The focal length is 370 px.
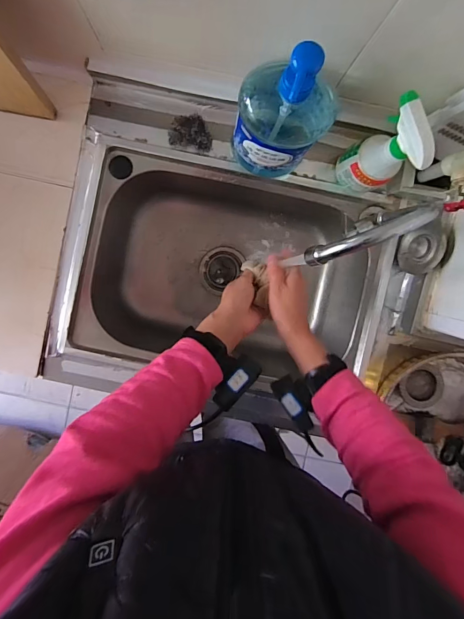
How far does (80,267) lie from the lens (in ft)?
2.008

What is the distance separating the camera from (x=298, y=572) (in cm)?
24.9

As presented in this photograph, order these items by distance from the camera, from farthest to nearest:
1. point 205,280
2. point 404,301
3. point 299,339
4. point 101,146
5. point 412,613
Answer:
point 205,280 > point 404,301 > point 101,146 > point 299,339 > point 412,613

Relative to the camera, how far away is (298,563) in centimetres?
25.5

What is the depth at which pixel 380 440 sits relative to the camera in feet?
1.392

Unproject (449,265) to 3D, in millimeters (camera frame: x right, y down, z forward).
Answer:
(327, -70, 582)

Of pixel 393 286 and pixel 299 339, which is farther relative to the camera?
pixel 393 286

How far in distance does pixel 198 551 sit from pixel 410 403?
0.552 metres

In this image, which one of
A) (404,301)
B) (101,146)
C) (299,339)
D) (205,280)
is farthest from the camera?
(205,280)

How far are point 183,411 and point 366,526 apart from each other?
0.211 metres

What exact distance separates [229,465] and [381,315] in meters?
0.425

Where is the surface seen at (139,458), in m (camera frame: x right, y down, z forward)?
(-0.092, 0.144, 0.375)

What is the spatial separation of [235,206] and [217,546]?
646 millimetres

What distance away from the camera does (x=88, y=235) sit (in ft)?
1.988

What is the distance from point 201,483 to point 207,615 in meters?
0.099

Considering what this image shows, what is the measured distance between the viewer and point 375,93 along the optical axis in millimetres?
495

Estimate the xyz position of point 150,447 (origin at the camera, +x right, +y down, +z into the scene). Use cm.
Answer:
(-8.5, 13.7, 38.8)

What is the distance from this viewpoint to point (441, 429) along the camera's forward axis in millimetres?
712

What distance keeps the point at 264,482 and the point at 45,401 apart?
1.293 meters

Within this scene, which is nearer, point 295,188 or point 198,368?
point 198,368

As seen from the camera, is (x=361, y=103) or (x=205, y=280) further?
(x=205, y=280)

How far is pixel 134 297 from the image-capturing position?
2.602 ft

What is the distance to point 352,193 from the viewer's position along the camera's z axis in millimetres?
605
